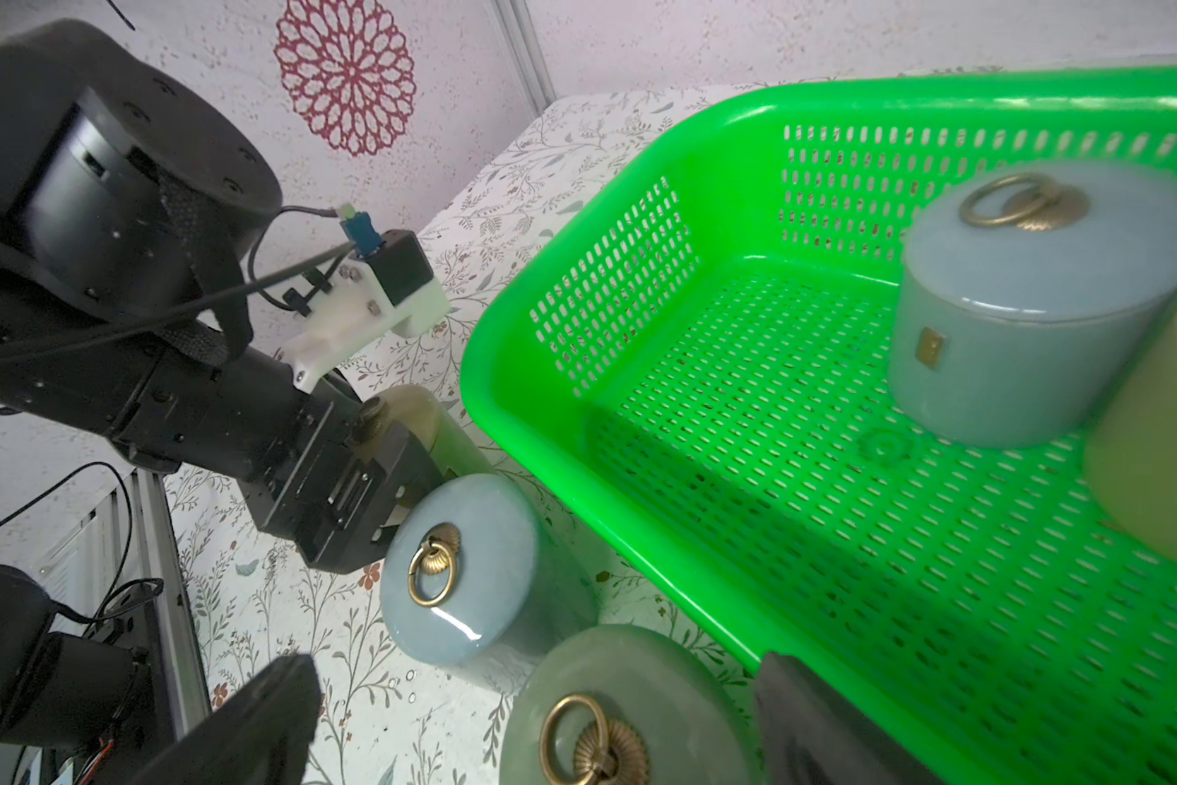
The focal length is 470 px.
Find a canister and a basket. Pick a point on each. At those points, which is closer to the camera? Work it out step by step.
Canister: pixel (487, 593), depth ≈ 19.2 cm
Basket: pixel (675, 369), depth ≈ 32.6 cm
Compare the depths: 19.2 < 32.6
Answer: canister
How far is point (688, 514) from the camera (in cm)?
26.6
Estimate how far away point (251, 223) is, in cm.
15.1
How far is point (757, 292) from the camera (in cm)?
33.4
